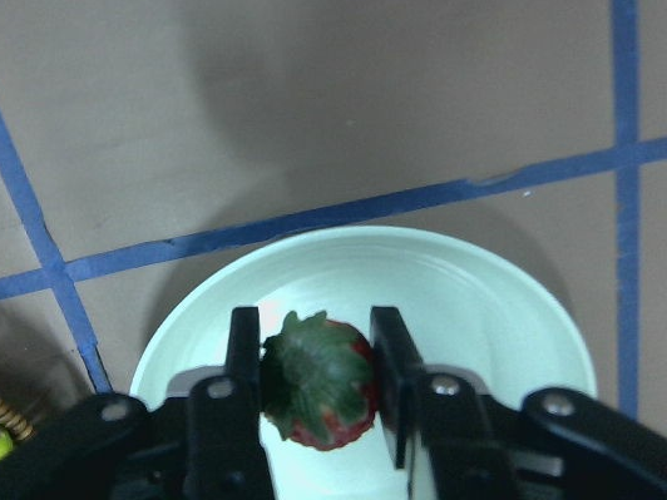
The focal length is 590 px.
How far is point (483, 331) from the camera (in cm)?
25.0
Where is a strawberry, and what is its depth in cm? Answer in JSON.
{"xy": [317, 365], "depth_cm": 14.0}
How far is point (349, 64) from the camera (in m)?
0.216
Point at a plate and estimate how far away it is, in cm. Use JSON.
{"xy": [475, 315], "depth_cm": 24.6}
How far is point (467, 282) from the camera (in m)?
0.236
